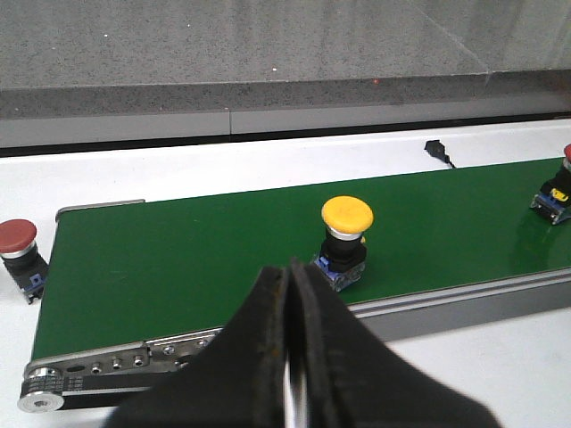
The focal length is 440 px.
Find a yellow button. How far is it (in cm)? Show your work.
Position in the image: (348, 214)
Opposite edges: (322, 214), (372, 214)
Span in the image = 372 - 322 = 50 px
Actual span: about 3.6 cm
Depth = focal length * actual span / span in the image = 440 * 3.6 / 50 = 31.7 cm
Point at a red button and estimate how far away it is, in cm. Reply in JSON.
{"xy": [19, 232], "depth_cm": 37.9}
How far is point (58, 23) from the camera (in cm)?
59.7
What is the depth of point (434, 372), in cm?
38.8
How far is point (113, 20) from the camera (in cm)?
61.0
